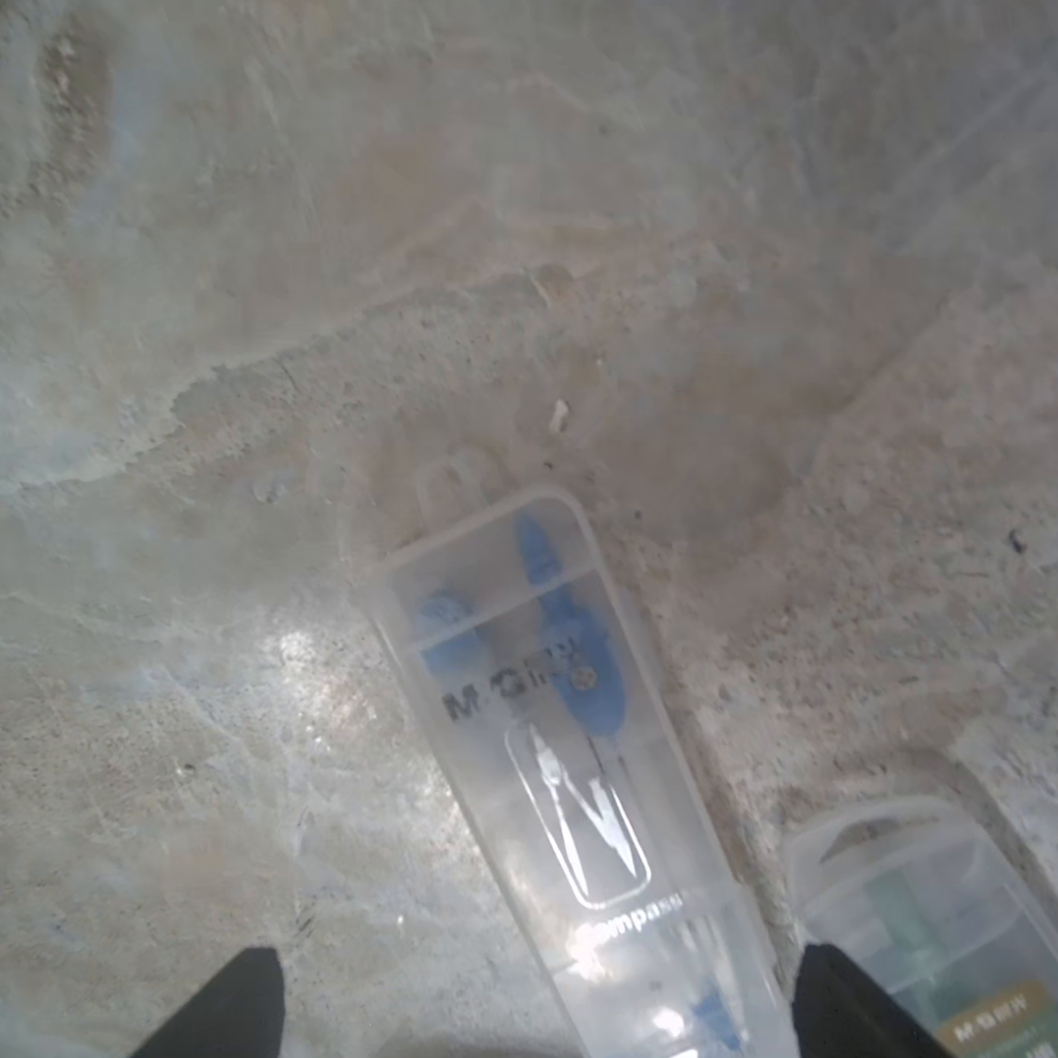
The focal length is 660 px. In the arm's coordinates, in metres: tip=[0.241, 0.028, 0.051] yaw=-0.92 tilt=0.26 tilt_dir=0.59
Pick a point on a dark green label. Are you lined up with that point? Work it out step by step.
Dark green label: pixel (1007, 1036)
Going straight down, the gripper lands at: (542, 812)
Offset right in the image: about 0.092 m
Offset up in the image: about -0.038 m
Image right, in the arm's axes = (cos(yaw), sin(yaw)) = (cos(-0.92), sin(-0.92)) = (0.606, -0.796)
Image up, in the arm's axes = (-sin(yaw), cos(yaw)) = (0.796, 0.606)
Move = offset right * image right + offset up * image up = 0.092 * (0.606, -0.796) + (-0.038) * (0.796, 0.606) = (0.026, -0.096) m
Goal = tip + move = (0.241, 0.028) + (0.026, -0.096) = (0.267, -0.068) m
Length of the move = sqrt(0.026^2 + (-0.096)^2) = 0.099 m
Lined up (within 0.02 m)? 0.099 >= 0.02, so no
